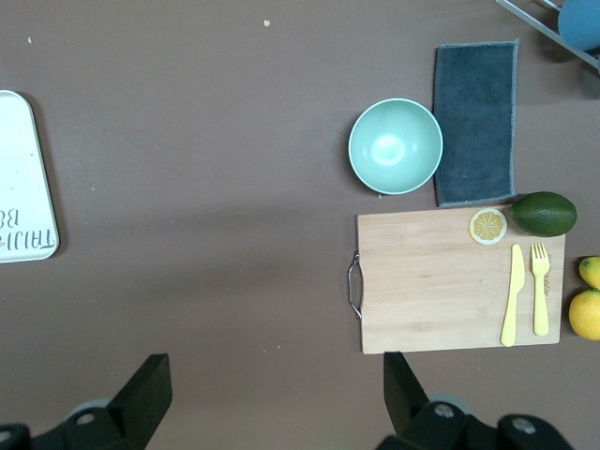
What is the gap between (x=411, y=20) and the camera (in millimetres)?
532

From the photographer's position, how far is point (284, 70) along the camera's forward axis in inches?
21.42

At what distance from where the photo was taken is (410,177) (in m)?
0.542

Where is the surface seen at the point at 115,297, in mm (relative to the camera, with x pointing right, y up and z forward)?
(-313, -119, 605)

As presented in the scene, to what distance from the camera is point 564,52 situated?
539mm

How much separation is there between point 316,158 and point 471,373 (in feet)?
1.486

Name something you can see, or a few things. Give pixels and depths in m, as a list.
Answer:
- cutting board [431,281]: 0.589 m

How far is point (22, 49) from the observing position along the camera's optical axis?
0.541 metres

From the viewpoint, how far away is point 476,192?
0.572 meters

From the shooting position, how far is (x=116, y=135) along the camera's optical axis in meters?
0.561

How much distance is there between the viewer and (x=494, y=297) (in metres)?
0.592

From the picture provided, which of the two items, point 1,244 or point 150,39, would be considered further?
point 1,244

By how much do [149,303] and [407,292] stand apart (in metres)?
0.429

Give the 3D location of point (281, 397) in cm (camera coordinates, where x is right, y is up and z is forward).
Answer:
(-3.6, -29.9, 63.3)

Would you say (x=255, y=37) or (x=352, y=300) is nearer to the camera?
(x=255, y=37)

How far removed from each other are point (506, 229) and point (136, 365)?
658mm

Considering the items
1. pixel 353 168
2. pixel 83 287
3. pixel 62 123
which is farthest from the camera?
pixel 83 287

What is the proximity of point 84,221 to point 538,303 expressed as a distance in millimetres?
753
